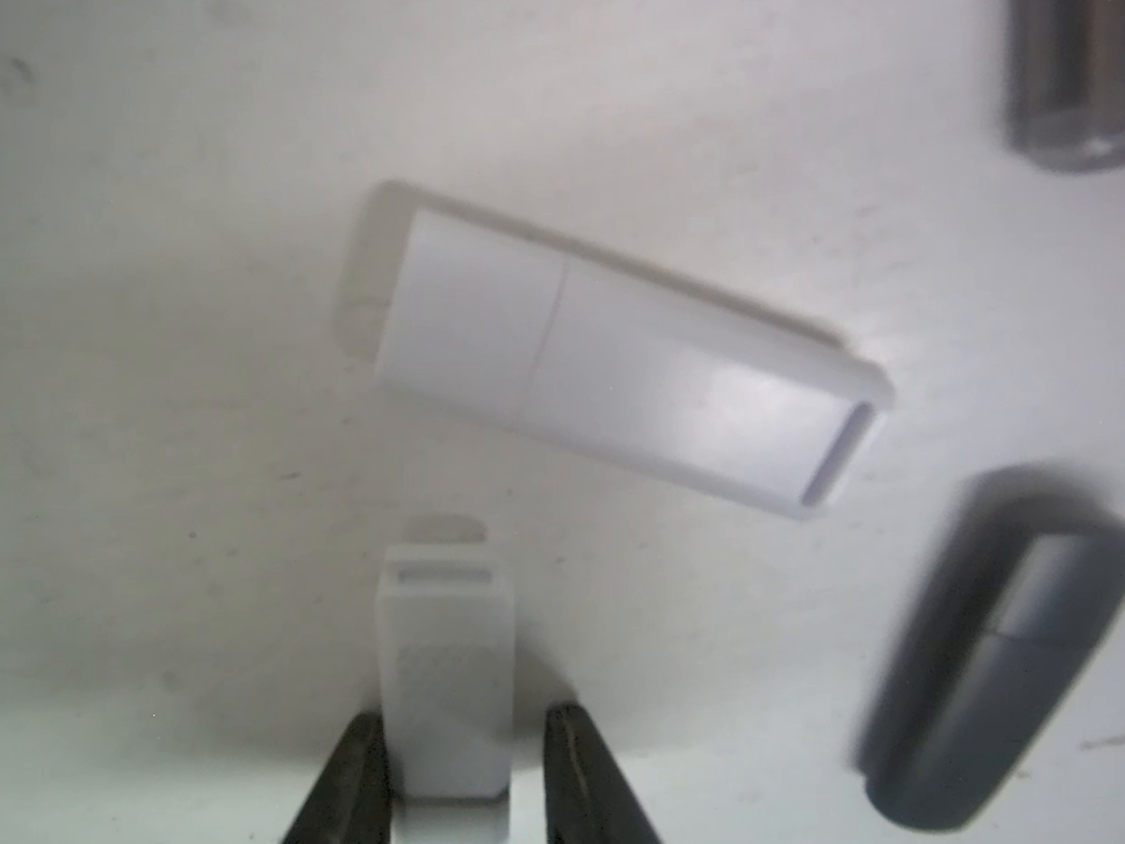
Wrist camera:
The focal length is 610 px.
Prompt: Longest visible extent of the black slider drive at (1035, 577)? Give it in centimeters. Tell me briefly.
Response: 5.2 cm.

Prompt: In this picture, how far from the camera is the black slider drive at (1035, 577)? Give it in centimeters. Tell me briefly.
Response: Estimated at 7.2 cm.

